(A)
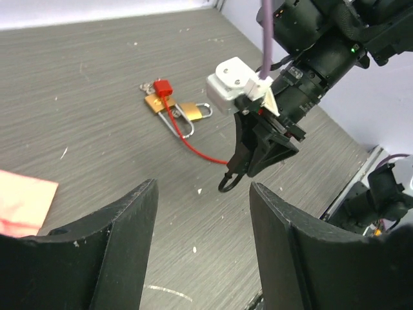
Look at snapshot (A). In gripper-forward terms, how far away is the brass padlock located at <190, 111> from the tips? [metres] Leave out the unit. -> 0.34
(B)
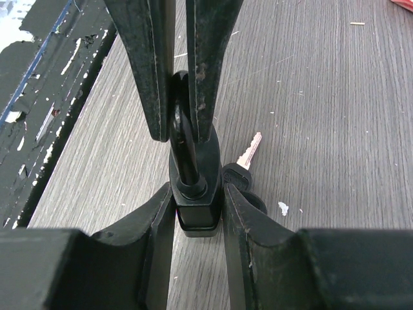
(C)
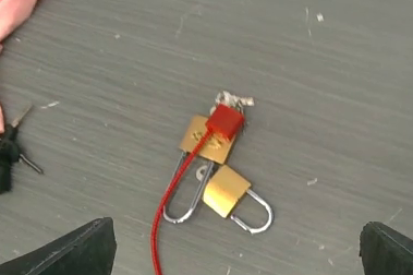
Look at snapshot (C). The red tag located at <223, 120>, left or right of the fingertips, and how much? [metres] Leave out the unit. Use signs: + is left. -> 0.02
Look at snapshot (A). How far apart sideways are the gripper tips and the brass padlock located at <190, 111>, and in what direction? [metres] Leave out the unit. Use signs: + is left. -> 0.03
